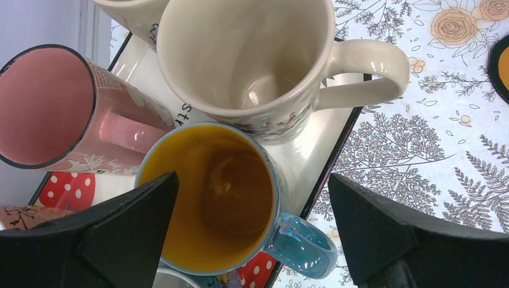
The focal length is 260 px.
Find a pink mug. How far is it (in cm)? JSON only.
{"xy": [99, 121], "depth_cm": 16.4}
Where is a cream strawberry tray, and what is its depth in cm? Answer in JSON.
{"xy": [71, 191], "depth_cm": 28.4}
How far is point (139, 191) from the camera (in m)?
0.109
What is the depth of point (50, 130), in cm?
20.2
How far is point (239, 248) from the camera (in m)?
0.172
